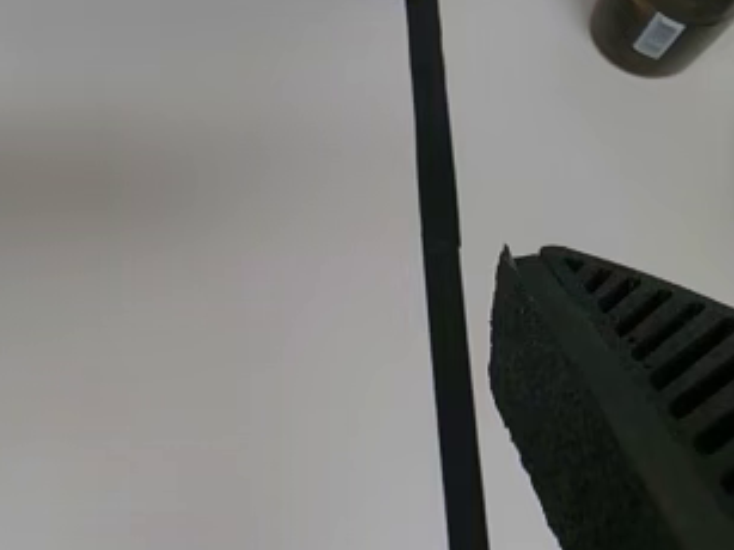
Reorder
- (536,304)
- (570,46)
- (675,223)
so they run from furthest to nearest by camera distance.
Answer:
(570,46), (675,223), (536,304)

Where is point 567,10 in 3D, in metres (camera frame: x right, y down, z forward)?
(0.114, -0.152, 0.549)

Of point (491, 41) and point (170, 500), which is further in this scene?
point (491, 41)

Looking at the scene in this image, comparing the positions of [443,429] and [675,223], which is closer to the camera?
[443,429]

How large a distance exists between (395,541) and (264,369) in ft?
0.316

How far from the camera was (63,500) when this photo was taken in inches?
16.16

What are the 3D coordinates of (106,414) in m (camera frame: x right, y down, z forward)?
(-0.120, 0.065, 0.427)

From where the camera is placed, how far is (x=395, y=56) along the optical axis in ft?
1.710

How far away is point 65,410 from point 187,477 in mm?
65

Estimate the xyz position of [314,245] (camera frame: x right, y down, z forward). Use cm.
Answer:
(-2.7, -1.5, 47.3)

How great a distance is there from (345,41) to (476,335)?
0.589 feet

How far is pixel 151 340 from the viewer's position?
44.3cm

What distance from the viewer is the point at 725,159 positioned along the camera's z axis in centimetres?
52.5

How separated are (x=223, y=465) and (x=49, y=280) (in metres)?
0.124

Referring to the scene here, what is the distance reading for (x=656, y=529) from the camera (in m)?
0.079

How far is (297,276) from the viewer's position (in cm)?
46.6

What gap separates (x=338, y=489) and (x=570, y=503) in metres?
0.344

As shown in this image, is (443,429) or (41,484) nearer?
(41,484)

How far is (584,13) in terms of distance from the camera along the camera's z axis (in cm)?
55.0

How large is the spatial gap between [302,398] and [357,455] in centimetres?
3.6

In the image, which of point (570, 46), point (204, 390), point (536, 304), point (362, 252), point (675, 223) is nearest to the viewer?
point (536, 304)

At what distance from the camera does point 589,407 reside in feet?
0.297

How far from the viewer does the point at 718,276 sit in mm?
498
